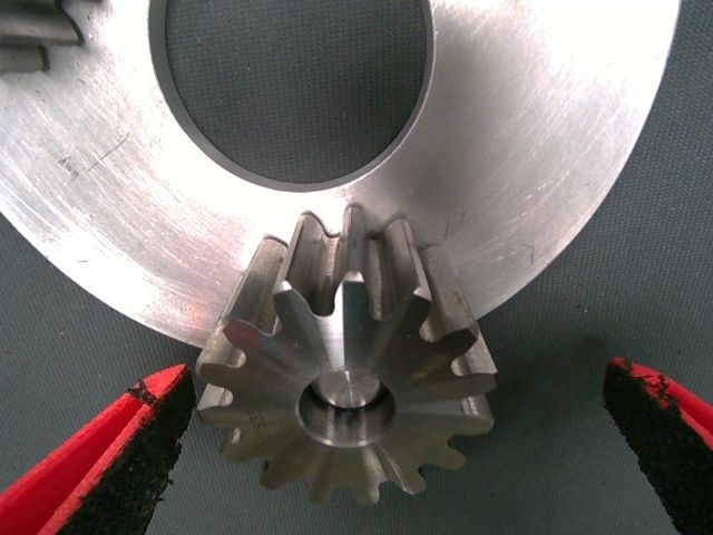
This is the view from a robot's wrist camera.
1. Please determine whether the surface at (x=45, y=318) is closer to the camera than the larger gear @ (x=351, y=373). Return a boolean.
False
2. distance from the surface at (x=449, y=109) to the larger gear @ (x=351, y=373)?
Close to 52 mm.
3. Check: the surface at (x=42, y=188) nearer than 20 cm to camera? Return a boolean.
True
